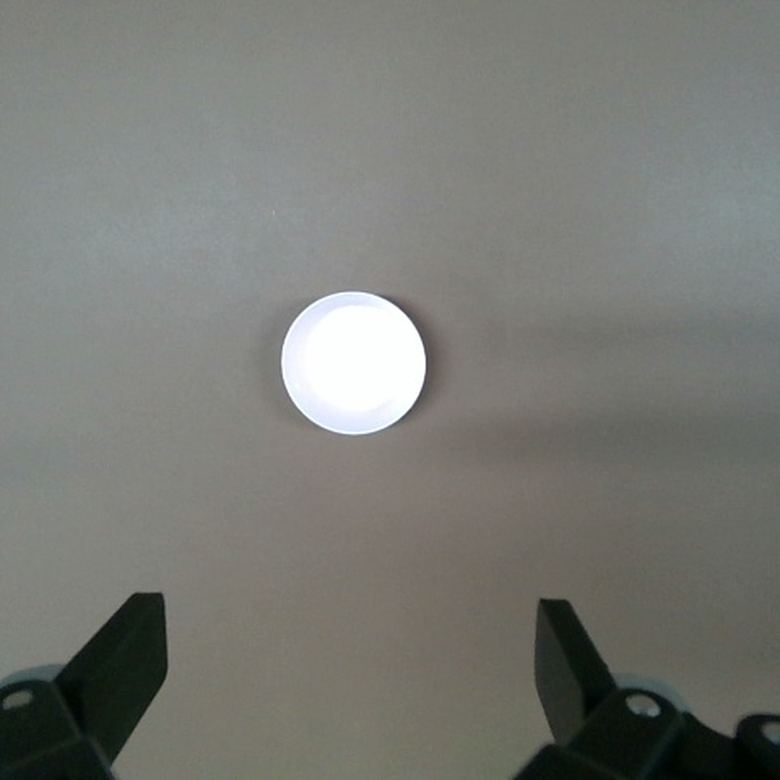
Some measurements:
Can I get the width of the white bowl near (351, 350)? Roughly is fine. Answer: The white bowl near (351, 350): about 12 centimeters.
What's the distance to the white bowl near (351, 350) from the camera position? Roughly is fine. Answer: The depth is 56 centimeters.
